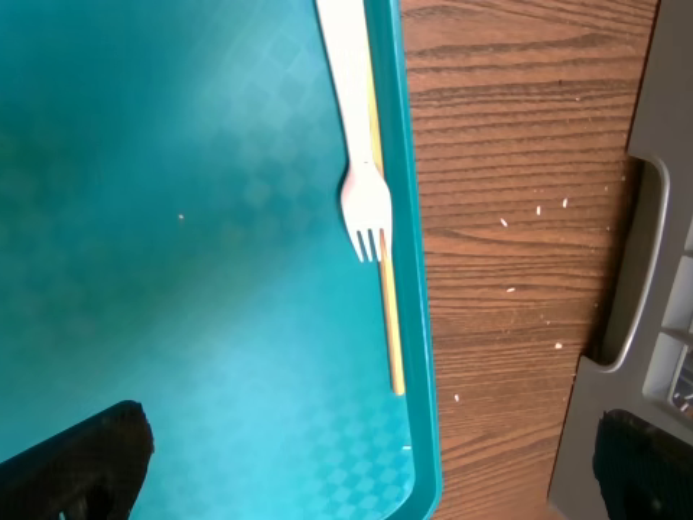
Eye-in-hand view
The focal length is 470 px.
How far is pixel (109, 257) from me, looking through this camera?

9.0 inches or so.

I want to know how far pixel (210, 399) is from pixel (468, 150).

It comes to 8.0 inches.

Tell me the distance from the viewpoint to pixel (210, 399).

Depth: 10.6 inches.

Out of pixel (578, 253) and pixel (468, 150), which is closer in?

That would be pixel (468, 150).

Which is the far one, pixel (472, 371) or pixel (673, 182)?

Pixel (472, 371) is further.

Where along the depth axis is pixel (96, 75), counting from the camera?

Its depth is about 8.0 inches.

